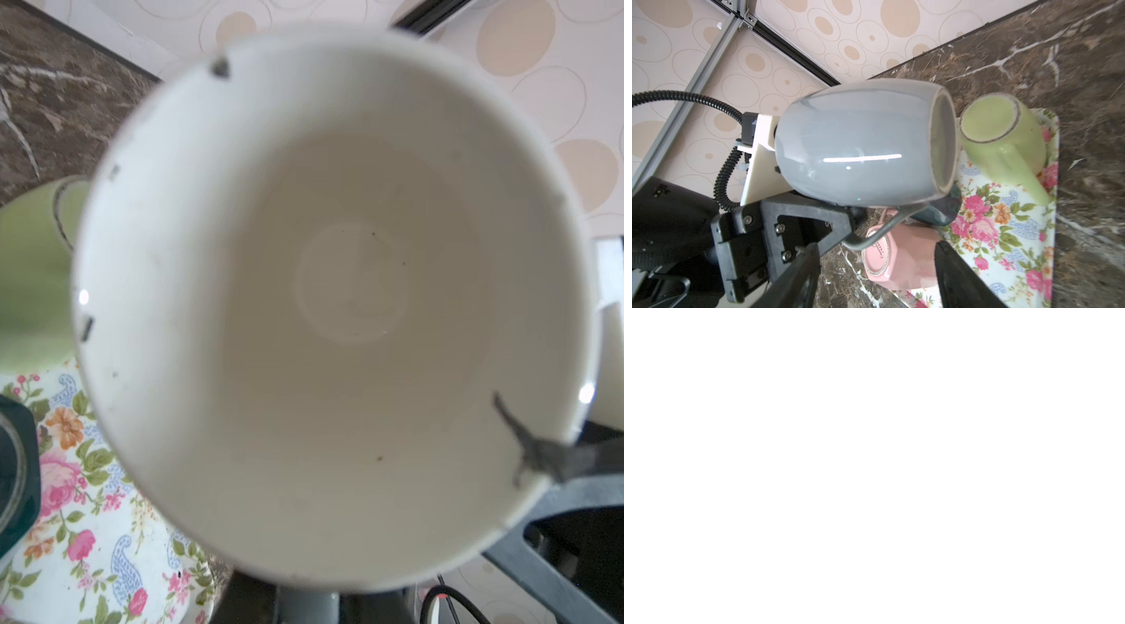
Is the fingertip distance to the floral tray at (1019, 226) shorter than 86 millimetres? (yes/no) No
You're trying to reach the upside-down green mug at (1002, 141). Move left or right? Right
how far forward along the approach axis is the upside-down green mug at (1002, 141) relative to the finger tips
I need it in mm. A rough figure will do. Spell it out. Ninety millimetres
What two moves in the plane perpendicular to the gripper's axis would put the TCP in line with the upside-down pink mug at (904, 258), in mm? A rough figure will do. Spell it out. Thirty-two millimetres to the right, one hundred three millimetres down
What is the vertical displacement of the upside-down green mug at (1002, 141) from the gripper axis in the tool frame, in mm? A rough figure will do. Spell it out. Twenty-two millimetres up
